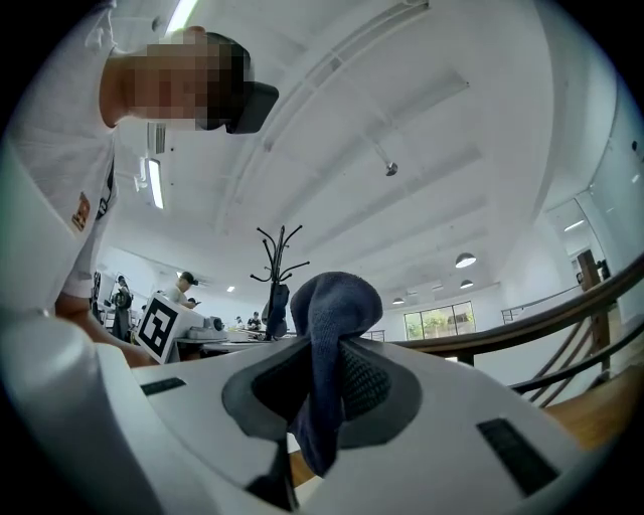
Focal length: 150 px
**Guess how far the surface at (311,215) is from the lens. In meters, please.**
Looks like 4.508 m.

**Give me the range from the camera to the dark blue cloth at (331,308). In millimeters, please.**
103 mm from the camera.

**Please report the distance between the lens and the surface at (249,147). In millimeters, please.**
It's about 2584 mm away.

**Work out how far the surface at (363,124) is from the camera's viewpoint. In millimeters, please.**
The surface at (363,124) sits about 2431 mm away.

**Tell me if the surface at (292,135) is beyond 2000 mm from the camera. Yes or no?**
Yes

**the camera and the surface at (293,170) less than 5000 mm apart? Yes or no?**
Yes

